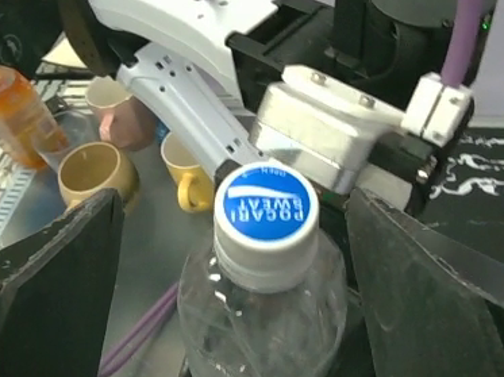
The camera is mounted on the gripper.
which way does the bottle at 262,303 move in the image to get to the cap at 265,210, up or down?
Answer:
Up.
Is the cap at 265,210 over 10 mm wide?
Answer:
Yes.
